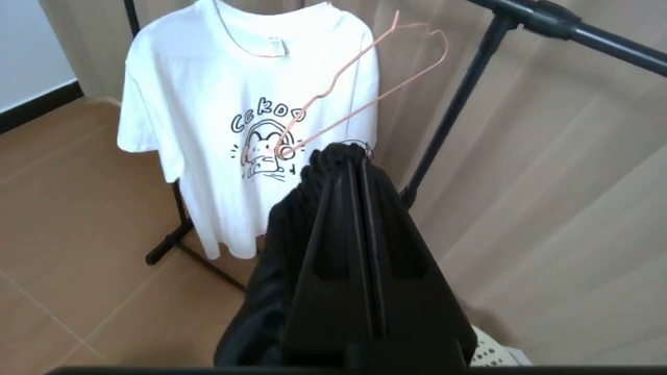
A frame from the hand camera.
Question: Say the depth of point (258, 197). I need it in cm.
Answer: 97.4

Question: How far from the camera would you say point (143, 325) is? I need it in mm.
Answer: 1186

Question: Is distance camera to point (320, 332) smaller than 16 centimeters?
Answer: yes

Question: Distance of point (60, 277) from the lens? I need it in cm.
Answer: 123.8

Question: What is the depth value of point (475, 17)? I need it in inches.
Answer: 25.9

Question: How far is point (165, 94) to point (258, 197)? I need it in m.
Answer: 0.435

